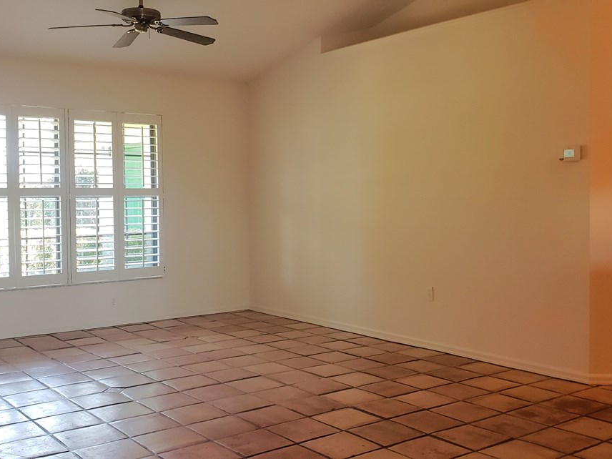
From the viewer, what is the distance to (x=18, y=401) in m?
4.41

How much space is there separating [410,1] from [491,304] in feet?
9.81

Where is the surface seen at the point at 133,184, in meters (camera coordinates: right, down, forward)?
(-1.83, -0.47, 7.18)

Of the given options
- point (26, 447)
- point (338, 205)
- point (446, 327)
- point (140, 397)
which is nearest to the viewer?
point (26, 447)

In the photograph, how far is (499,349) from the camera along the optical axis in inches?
208

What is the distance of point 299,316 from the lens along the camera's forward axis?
7.38 m

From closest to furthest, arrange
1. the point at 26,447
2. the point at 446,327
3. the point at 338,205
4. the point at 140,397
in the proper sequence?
the point at 26,447 < the point at 140,397 < the point at 446,327 < the point at 338,205

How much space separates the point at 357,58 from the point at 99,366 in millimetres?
3644

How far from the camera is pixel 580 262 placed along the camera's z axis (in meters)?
4.77

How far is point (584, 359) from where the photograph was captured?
4737 millimetres

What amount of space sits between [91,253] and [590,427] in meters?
5.01

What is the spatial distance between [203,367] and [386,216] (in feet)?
7.11

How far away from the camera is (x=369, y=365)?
533cm

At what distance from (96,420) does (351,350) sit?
249 centimetres

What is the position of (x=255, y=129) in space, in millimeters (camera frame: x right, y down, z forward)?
(-594, -1177, 7970)

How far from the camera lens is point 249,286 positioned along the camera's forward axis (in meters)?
8.20

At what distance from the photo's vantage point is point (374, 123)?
6.34 metres

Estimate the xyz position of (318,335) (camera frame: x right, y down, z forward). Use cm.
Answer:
(12, 103, 656)

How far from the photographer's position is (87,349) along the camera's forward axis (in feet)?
19.7

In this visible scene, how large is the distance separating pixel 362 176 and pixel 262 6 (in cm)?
181

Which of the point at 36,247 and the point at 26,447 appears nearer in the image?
the point at 26,447

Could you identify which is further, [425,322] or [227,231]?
[227,231]

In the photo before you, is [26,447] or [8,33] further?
[8,33]
